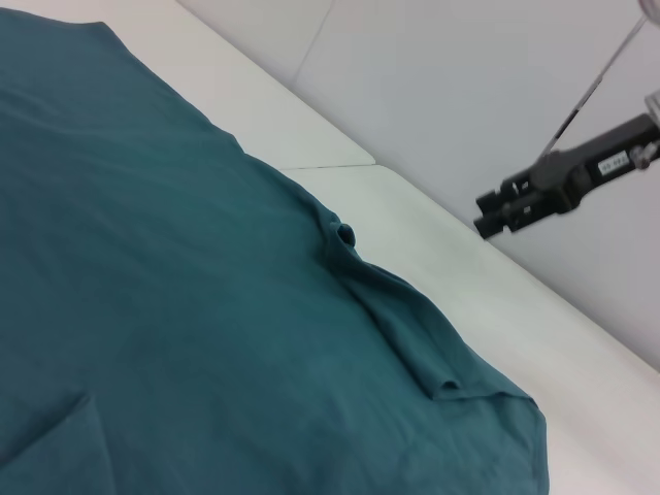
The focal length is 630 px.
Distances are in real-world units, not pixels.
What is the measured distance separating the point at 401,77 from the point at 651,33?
31.8 centimetres

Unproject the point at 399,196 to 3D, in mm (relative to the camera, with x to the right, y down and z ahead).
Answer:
(103, -74, 845)

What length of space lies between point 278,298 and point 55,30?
1.427 ft

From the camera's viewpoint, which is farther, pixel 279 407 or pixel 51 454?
pixel 279 407

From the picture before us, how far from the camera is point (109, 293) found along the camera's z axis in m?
0.378

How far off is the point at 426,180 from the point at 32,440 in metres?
0.724

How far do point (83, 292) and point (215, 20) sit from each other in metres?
0.814

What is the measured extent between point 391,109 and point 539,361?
1.476ft

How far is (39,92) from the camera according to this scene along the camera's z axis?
21.70 inches

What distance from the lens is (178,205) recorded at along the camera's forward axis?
0.509m

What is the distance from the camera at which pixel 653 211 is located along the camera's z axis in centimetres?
76.5

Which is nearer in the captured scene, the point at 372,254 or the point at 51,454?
the point at 51,454

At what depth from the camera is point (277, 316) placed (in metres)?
0.449

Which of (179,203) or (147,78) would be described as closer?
(179,203)

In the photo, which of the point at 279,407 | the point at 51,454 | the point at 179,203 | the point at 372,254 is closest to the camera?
the point at 51,454

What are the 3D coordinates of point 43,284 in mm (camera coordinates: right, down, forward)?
(-157, 19, 357)

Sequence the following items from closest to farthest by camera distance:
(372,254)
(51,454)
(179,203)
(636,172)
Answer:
1. (51,454)
2. (179,203)
3. (372,254)
4. (636,172)

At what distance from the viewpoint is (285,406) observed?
1.227 ft

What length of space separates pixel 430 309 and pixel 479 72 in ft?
1.425

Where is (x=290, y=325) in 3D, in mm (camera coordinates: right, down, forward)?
(-23, 53, 448)

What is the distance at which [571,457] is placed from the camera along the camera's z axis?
50.1 cm

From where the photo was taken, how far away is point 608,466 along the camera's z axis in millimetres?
520

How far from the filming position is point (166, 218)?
19.01 inches
